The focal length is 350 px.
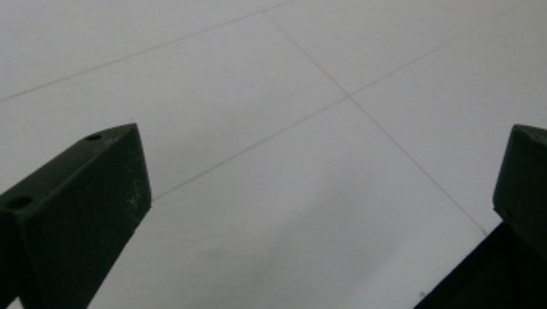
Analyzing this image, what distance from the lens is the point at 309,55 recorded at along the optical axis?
229mm

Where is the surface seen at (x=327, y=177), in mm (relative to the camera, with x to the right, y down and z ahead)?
(28, 12, 179)

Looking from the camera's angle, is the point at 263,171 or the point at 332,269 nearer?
the point at 332,269

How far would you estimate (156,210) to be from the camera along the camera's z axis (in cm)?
16.3

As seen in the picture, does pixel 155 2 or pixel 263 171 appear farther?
pixel 155 2

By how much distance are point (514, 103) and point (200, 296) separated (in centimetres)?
22.4

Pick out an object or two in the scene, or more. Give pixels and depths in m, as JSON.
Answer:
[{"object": "bare table", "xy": [264, 76], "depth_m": 0.215}]

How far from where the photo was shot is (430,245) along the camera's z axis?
0.16 metres

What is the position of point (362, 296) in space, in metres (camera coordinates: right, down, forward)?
(0.039, 0.062, 0.147)

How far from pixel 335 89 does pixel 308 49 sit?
0.124ft

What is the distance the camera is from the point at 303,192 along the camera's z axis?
174mm

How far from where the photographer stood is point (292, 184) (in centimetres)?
17.6

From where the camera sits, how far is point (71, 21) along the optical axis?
22.7 centimetres

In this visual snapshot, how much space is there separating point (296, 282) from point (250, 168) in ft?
0.20

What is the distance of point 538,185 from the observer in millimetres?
72

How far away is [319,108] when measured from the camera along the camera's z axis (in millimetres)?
204

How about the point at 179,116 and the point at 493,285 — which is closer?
the point at 493,285

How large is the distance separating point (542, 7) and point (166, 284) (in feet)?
1.18
